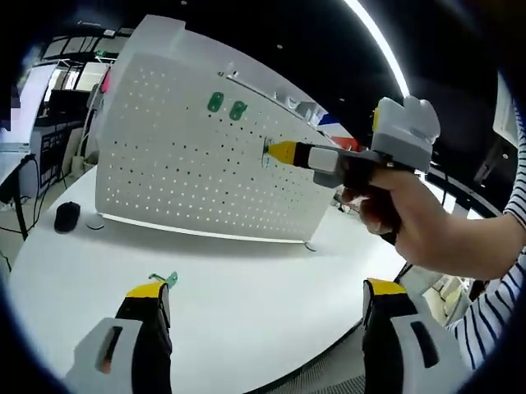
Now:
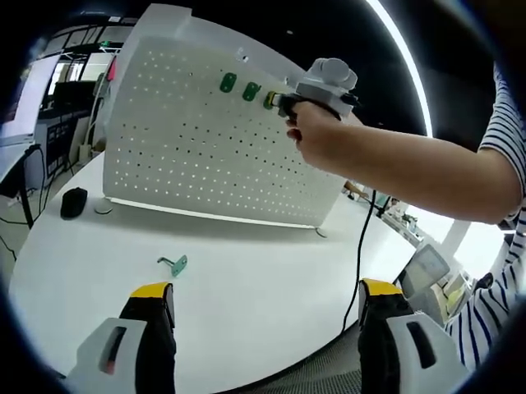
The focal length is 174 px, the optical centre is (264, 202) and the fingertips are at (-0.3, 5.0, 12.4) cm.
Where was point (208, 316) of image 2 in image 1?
[201, 329]
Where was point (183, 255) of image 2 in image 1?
[173, 272]
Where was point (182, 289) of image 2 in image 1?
[174, 304]
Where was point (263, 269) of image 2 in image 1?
[253, 284]
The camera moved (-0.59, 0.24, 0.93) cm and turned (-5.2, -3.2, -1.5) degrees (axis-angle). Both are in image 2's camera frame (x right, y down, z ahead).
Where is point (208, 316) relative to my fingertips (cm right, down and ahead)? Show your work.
Match in image 1: (201, 329)
Lens distortion: too large to triangulate
Depth by eye ≈ 20.0 cm
Right of the camera ≈ -8.0 cm
Down from the camera ≈ 16.3 cm
Offset = (right, down, depth) - fingertips = (-8.0, 16.3, 20.0) - (-0.3, 5.0, 12.4) = (-7.7, 11.3, 7.6) cm
Between the fingers? no
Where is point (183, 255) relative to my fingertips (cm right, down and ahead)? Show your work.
Match in image 1: (173, 272)
Lens distortion: too large to triangulate
Depth by eye ≈ 25.3 cm
Right of the camera ≈ -13.3 cm
Down from the camera ≈ 8.7 cm
Offset = (right, down, depth) - fingertips = (-13.3, 8.7, 25.3) - (-0.3, 5.0, 12.4) = (-13.0, 3.7, 12.9) cm
Between the fingers? no
